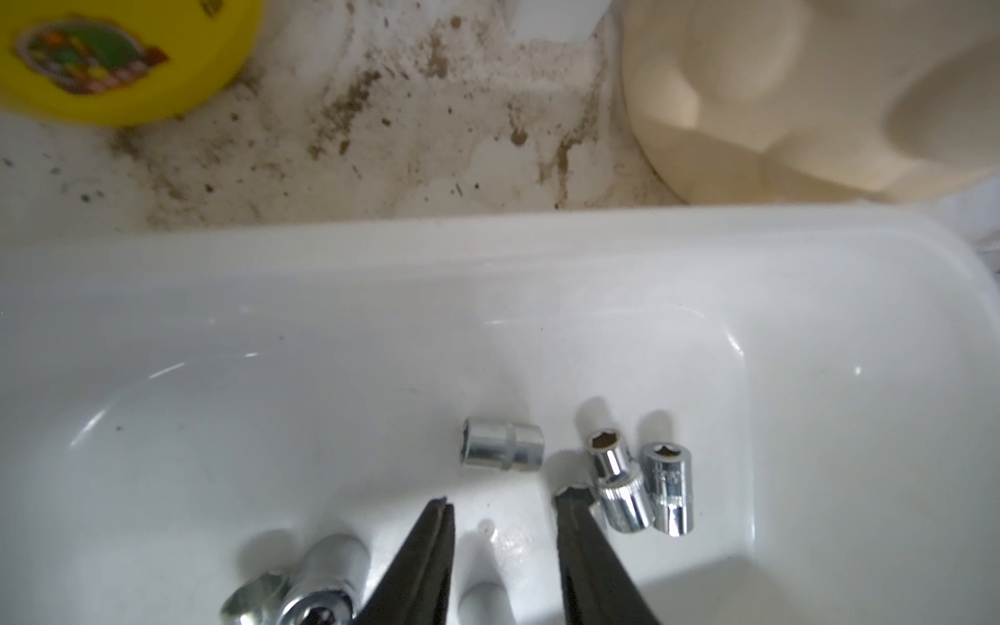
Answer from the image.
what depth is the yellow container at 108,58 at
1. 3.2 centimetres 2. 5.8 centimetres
2.
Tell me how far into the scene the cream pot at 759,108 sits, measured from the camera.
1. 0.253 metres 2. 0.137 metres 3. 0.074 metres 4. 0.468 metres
3.
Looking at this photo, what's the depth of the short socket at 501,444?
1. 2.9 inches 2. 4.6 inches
2.
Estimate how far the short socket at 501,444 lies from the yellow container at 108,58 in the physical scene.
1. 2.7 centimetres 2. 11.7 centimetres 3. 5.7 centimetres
2.
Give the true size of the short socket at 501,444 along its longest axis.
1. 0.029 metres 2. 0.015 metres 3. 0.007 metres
1.
